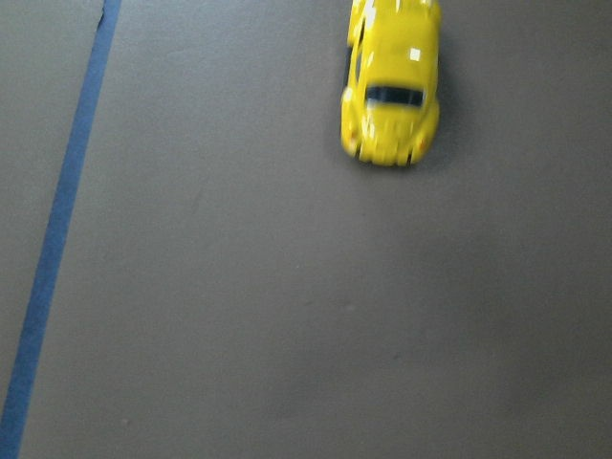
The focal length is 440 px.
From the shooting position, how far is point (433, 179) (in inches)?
8.67

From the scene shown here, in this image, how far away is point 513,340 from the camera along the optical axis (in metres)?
0.20

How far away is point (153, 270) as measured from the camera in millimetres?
210

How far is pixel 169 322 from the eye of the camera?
20.2cm

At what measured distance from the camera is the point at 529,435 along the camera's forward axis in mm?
182

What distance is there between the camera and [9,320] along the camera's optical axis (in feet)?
0.66

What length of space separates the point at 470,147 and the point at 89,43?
217mm

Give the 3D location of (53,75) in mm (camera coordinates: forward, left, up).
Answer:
(242, 139, 86)

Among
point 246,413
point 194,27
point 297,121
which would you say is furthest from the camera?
point 194,27

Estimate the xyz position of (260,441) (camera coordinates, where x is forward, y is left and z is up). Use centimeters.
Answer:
(18.5, 1.9, -8.7)

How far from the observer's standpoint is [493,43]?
24.8cm

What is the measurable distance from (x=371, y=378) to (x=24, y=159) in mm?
201

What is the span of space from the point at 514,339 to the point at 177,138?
0.19 m

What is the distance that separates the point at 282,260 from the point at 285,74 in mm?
107

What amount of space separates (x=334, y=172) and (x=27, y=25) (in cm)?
19.8

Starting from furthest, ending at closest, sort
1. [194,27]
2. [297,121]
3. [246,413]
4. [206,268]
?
[194,27], [297,121], [206,268], [246,413]

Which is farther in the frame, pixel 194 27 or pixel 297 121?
pixel 194 27

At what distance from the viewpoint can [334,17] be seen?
25.8 cm

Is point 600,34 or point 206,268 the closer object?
point 206,268

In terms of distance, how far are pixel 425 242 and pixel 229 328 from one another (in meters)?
0.10

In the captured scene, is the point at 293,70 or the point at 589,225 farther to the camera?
the point at 293,70

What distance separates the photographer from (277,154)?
228mm

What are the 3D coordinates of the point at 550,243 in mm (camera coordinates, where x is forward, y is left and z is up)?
(209, -115, -5)
